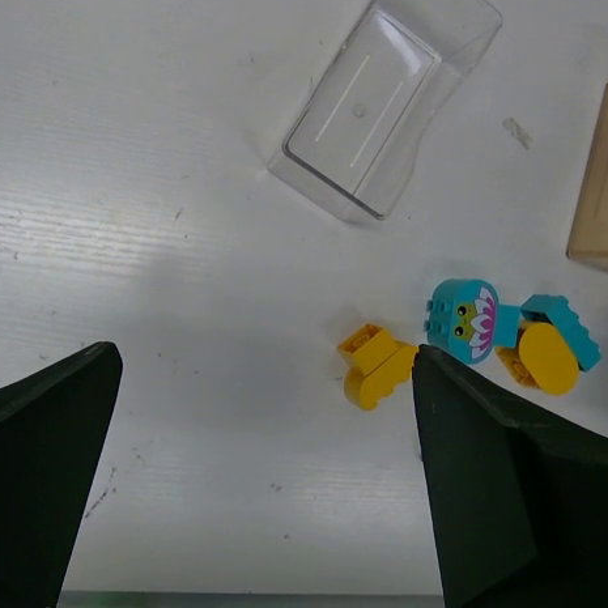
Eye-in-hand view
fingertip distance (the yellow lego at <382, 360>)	230 mm
